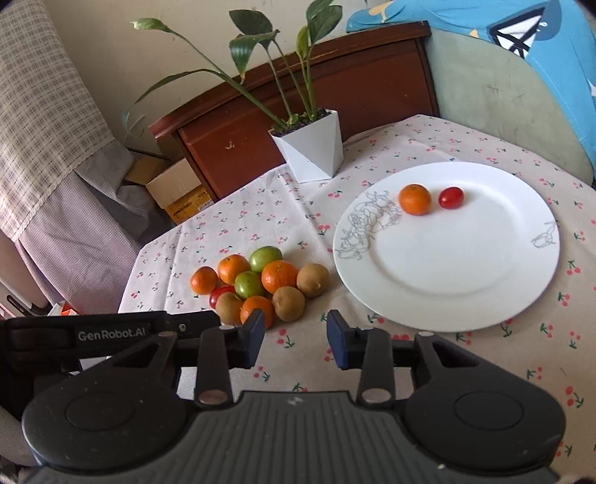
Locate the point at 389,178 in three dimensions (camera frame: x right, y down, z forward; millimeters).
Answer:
(106, -79, 289)

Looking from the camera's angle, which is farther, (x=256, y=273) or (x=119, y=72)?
(x=119, y=72)

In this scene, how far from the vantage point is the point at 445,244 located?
0.682ft

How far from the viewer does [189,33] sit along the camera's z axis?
56.8 cm

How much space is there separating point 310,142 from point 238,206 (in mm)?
154

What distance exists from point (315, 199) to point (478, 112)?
12.67 inches

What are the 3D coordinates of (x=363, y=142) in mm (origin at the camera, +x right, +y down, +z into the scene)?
(116, -180, 430)

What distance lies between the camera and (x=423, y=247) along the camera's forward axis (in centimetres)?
21.6

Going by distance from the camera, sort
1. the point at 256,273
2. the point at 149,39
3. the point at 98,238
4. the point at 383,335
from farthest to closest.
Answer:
1. the point at 149,39
2. the point at 98,238
3. the point at 256,273
4. the point at 383,335

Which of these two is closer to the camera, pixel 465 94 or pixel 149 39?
pixel 465 94

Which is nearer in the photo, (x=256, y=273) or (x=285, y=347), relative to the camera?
(x=285, y=347)

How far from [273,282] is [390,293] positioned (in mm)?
98

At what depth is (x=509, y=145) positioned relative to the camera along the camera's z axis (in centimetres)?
26.3

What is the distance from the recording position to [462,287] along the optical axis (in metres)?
0.173

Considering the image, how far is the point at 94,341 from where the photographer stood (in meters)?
0.094

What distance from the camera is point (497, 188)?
0.214m

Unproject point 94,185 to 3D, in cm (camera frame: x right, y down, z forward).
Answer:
(-40.5, -13.3, 44.8)

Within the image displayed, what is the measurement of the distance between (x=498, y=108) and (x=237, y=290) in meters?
0.439

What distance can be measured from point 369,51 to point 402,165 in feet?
0.699

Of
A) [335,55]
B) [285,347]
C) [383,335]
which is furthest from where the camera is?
[335,55]

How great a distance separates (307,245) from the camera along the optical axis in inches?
11.31

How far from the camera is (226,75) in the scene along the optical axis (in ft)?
1.076

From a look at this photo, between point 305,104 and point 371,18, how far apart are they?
39.2cm
